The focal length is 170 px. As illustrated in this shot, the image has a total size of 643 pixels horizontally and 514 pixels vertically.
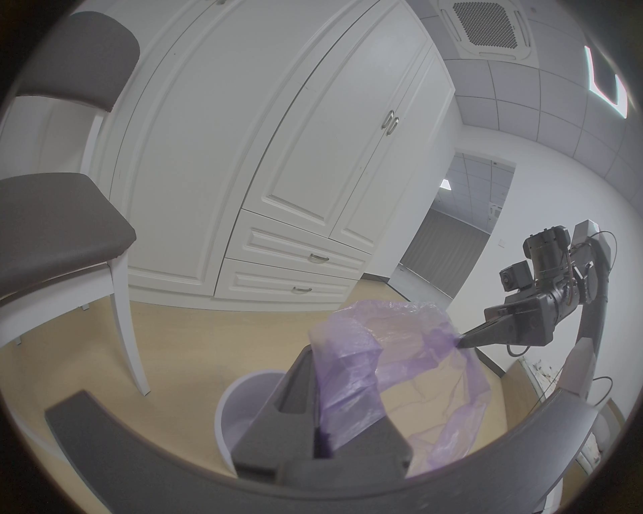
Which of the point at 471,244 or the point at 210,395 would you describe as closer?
the point at 210,395

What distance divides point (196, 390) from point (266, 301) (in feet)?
1.552

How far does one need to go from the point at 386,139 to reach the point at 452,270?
6.248 metres

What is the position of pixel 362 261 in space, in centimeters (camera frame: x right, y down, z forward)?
(24.4, 2.1, 100.9)

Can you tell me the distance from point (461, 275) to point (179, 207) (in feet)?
22.809

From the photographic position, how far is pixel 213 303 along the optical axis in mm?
628

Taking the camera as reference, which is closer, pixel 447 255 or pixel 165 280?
pixel 165 280

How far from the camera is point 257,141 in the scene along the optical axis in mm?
432

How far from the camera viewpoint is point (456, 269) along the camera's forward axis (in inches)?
198.69

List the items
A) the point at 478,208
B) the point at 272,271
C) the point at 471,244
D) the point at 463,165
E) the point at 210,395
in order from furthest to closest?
the point at 471,244 → the point at 478,208 → the point at 463,165 → the point at 272,271 → the point at 210,395

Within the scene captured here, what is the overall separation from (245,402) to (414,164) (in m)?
1.219

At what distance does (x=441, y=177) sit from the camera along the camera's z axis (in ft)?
6.803

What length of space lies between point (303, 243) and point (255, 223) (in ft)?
0.718

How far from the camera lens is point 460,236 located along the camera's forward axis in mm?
5083

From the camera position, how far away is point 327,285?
93.7 cm

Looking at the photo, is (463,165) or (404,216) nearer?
(404,216)

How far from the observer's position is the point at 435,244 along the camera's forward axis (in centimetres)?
556.2

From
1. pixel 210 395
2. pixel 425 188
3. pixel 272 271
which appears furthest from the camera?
pixel 425 188

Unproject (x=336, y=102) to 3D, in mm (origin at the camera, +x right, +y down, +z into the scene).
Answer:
(52, -537, 474)

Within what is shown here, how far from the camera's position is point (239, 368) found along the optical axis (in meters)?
0.477

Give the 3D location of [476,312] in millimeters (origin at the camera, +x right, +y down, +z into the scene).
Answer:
(1807, 626, 1537)

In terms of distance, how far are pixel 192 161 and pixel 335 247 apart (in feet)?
2.149

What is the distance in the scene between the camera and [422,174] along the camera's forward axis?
179.7cm
